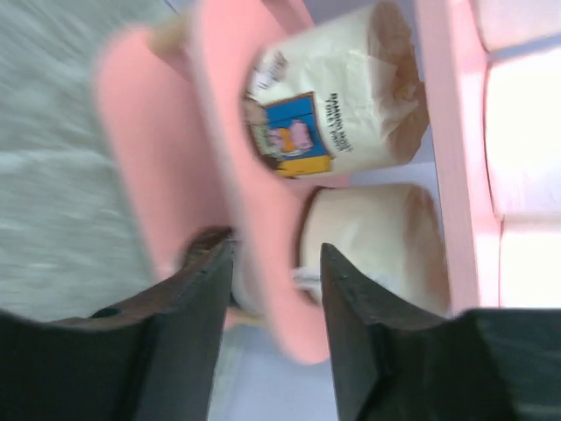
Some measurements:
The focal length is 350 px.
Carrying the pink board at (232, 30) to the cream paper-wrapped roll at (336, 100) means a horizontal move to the right in the frame.
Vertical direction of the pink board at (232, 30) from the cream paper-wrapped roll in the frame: up
